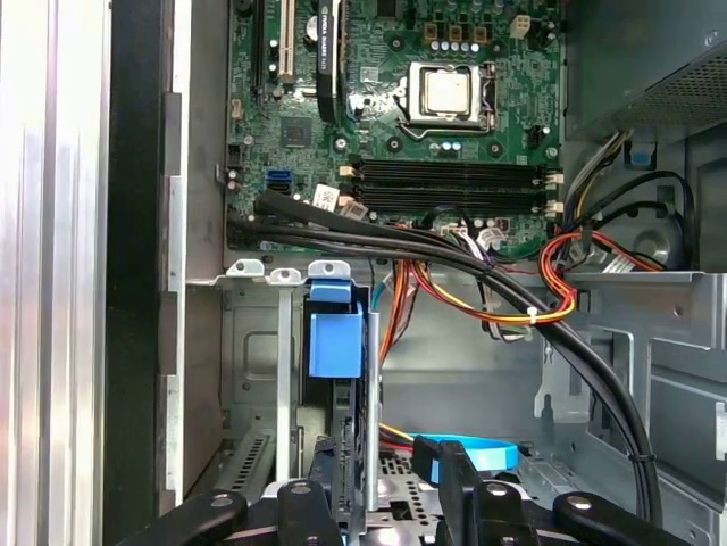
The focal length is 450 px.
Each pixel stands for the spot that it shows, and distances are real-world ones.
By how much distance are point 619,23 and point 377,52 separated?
0.16 meters

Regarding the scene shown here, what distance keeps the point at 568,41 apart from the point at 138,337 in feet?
1.18

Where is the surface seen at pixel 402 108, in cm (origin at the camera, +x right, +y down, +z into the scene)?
(2.8, -12.3, 32.5)

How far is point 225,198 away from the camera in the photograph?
0.32m

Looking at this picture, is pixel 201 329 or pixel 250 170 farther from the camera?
pixel 250 170

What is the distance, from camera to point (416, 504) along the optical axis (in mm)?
248

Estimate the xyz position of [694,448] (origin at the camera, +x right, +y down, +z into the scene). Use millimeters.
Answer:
(152, 78, 204)

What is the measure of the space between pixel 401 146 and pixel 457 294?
0.388ft

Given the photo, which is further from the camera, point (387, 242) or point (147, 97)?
point (387, 242)

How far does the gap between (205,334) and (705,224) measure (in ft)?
1.20

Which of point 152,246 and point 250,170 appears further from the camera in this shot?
point 250,170

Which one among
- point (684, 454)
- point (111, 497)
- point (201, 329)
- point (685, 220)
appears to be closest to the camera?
point (111, 497)

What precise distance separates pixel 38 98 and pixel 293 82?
0.628 feet

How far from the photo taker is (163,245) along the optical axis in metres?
0.17

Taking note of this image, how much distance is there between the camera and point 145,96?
16.4 centimetres

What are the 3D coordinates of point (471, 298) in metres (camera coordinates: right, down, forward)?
(0.083, 0.015, 0.347)

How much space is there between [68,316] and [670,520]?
1.300ft

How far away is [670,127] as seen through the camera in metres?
0.32

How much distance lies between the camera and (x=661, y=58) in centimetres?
24.0

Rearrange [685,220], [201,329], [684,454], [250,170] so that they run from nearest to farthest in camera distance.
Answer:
[684,454] → [201,329] → [250,170] → [685,220]

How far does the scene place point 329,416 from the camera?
0.19 meters

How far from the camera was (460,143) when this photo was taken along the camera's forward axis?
32.8 centimetres

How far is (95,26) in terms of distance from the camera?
33.2 cm
